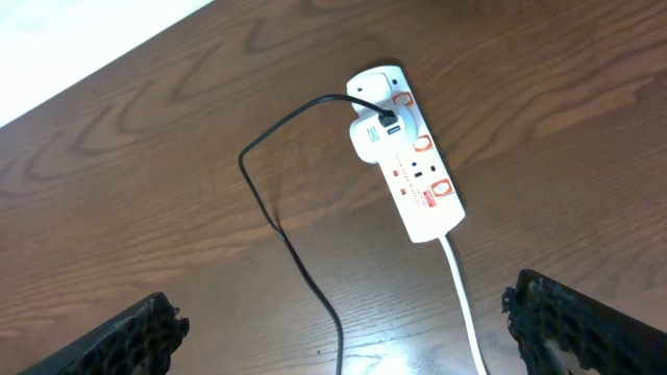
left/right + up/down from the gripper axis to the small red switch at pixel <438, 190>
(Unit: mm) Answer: 116 mm right, 86 mm down
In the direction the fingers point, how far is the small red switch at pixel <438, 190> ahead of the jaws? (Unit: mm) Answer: About 264 mm
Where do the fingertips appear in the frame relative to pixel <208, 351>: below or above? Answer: Above
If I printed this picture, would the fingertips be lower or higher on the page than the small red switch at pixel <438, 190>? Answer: Lower
